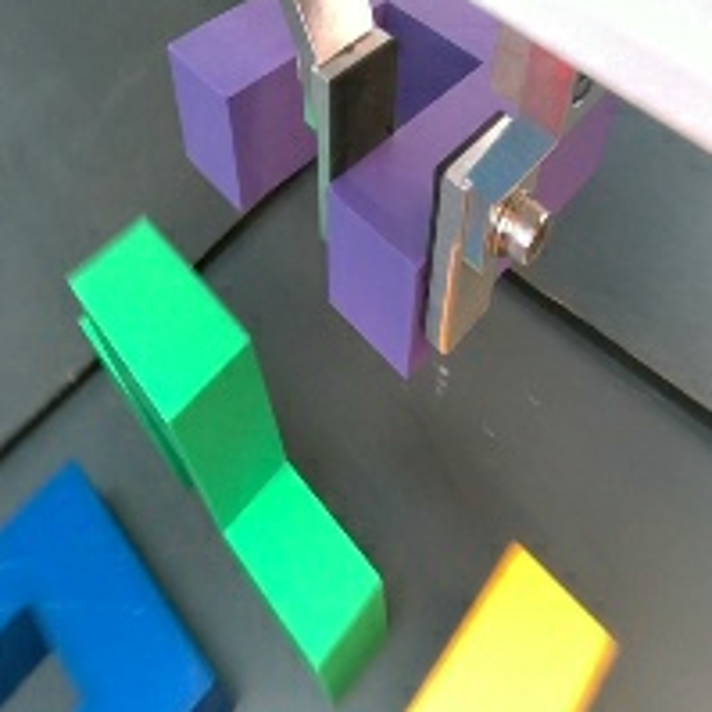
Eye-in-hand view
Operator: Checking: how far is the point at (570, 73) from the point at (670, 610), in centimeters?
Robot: That's roughly 18.3 cm.
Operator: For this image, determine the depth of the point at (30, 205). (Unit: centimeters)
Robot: The camera is 27.5 cm from the point at (30, 205).
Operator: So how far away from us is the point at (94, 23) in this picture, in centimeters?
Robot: 28.9 cm, roughly.
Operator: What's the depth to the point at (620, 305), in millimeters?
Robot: It's roughly 263 mm from the lens.
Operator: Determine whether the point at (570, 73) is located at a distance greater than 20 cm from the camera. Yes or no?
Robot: No.
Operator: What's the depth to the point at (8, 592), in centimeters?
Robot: Depth: 21.0 cm.
